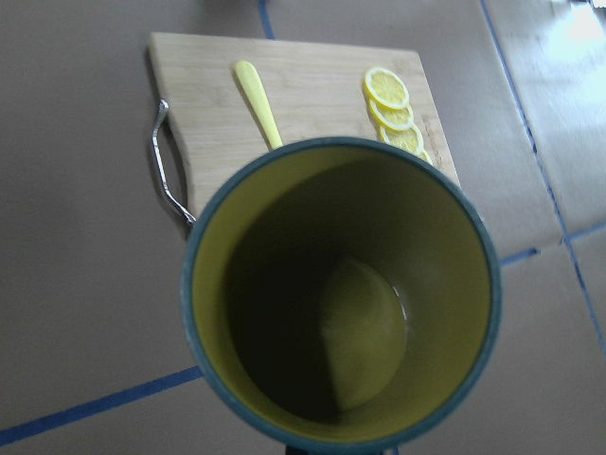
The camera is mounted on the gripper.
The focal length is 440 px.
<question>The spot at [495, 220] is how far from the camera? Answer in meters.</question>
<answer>About 0.57 meters.</answer>
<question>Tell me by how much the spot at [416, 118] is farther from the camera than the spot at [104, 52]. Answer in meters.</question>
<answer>About 0.14 meters.</answer>
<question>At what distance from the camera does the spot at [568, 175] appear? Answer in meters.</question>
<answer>About 0.68 meters.</answer>
